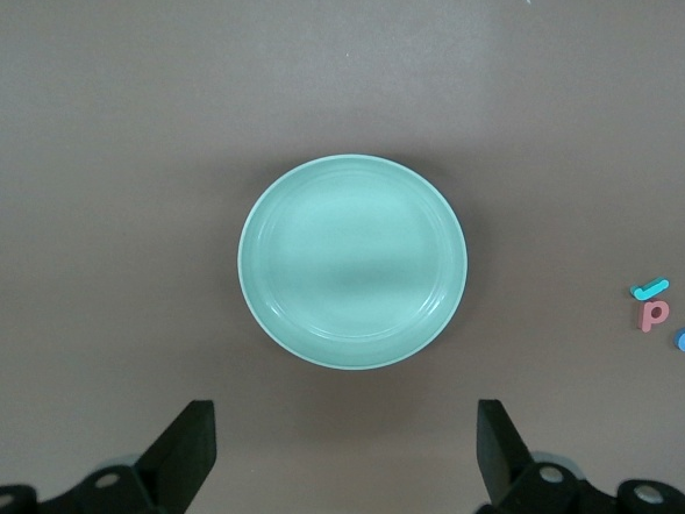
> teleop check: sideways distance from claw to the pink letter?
right 28.2 centimetres
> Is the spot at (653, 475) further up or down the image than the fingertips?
down
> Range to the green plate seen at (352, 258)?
about 40.9 centimetres
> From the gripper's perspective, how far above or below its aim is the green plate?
up 2.4 centimetres
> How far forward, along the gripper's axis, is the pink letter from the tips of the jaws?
about 26.9 centimetres
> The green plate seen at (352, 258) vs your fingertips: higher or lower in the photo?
higher
